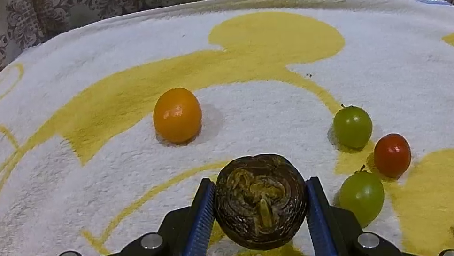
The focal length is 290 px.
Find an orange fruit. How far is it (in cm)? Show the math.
Location: (178, 108)
Edge pixels: (177, 88), (177, 143)
Size in pixels = 143 − 88 = 55 px
True size ≈ 4.1 cm
Distance = focal length × true size / size in pixels = 290 × 4.1 / 55 = 21.6 cm
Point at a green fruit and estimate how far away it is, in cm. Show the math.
Location: (352, 125)
Edge pixels: (346, 145), (358, 107)
Size in pixels = √((358 − 346)² + (145 − 107)²) = 40 px
True size ≈ 2.8 cm
Distance = focal length × true size / size in pixels = 290 × 2.8 / 40 = 20.3 cm
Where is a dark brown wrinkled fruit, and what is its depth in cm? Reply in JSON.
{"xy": [258, 204], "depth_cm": 10.2}
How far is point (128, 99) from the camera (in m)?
0.238
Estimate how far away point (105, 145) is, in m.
0.202
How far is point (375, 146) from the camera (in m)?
0.184
